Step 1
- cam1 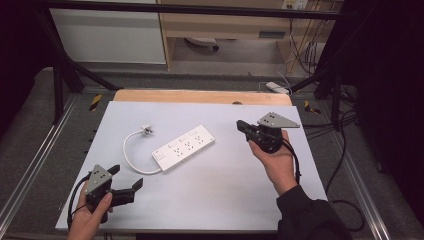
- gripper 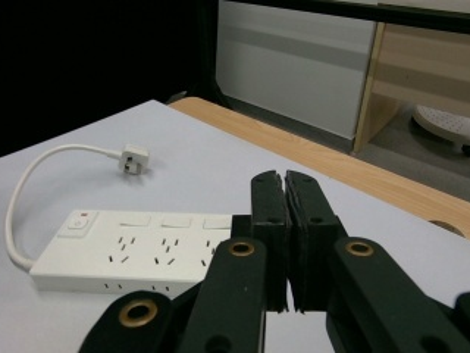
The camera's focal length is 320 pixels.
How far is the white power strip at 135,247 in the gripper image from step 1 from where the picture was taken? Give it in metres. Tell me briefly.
Maybe 0.31 metres.
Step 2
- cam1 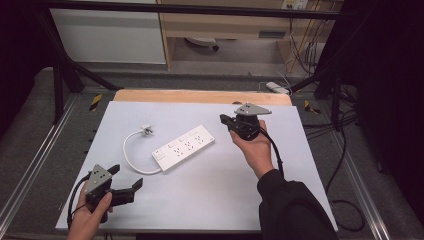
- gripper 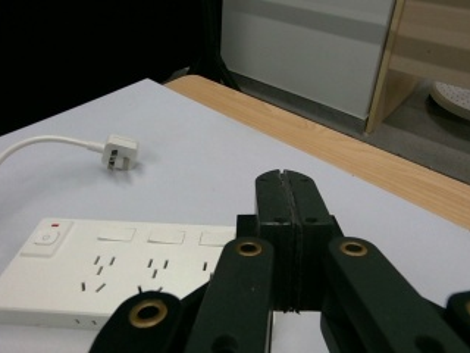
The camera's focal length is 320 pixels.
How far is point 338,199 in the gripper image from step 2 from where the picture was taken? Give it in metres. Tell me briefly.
Roughly 0.33 metres from the viewpoint.
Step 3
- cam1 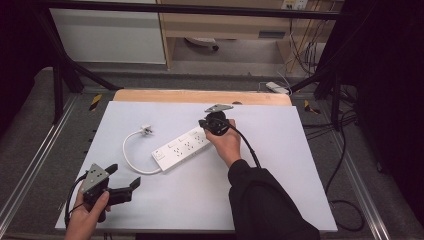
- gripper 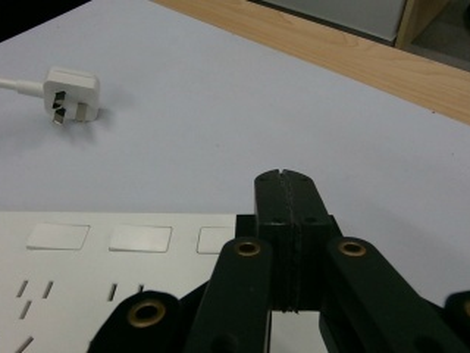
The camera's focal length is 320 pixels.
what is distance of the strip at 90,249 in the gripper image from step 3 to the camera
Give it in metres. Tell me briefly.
I'd estimate 0.16 metres.
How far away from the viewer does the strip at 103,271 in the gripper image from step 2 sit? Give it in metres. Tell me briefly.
0.25 metres or so.
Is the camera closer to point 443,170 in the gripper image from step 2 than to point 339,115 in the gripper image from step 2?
yes
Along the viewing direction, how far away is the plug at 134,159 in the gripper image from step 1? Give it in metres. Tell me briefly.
About 0.43 metres.
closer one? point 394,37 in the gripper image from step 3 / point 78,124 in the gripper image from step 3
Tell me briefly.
Point 78,124 in the gripper image from step 3.
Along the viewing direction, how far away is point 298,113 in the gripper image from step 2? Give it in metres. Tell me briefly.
Estimated at 1.56 metres.
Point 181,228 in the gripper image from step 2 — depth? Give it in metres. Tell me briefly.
About 0.28 metres from the camera.
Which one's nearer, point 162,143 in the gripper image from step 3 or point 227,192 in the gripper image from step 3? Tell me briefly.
Point 227,192 in the gripper image from step 3 is closer.
